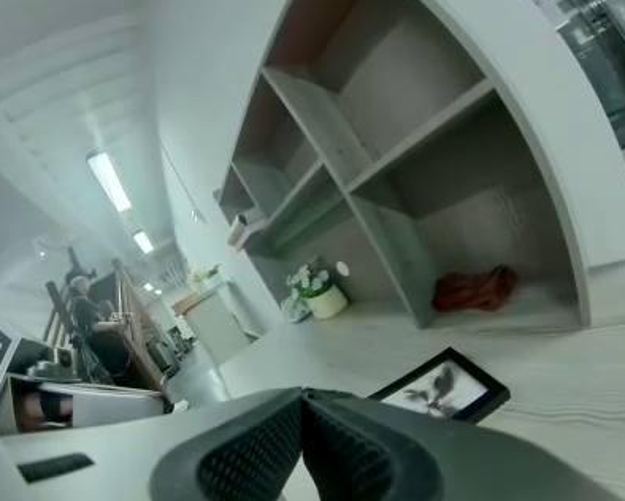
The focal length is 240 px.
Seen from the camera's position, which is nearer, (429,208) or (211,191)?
(429,208)

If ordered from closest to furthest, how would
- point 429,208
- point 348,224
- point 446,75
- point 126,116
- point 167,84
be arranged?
point 446,75 < point 429,208 < point 348,224 < point 167,84 < point 126,116

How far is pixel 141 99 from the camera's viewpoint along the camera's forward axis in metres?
1.63

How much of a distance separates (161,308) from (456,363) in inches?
171.91

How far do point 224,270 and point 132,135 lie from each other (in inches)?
65.72

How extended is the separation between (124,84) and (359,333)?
238.6 centimetres

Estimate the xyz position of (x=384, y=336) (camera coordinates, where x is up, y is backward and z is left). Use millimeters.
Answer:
(-169, -443, -144)

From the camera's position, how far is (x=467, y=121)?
0.30m

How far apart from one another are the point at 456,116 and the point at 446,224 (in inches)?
8.93

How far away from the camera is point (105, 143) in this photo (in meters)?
1.76

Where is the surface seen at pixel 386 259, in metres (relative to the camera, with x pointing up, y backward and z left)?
(-0.014, -0.386, -0.122)

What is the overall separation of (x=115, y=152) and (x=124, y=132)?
285mm

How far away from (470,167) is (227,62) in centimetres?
82.9

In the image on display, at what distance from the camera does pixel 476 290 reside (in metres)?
0.35

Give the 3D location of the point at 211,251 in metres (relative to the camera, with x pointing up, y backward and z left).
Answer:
(0.000, -2.086, 0.924)

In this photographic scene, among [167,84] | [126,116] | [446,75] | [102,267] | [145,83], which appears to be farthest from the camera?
[102,267]

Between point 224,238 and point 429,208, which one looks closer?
point 429,208

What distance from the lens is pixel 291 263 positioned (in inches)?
37.77

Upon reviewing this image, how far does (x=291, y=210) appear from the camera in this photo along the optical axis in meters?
0.64

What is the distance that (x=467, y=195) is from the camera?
0.36 metres

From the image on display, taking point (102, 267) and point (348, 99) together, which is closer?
point (348, 99)

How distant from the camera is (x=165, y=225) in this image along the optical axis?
11.605 ft

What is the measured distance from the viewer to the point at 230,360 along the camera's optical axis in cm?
82.4
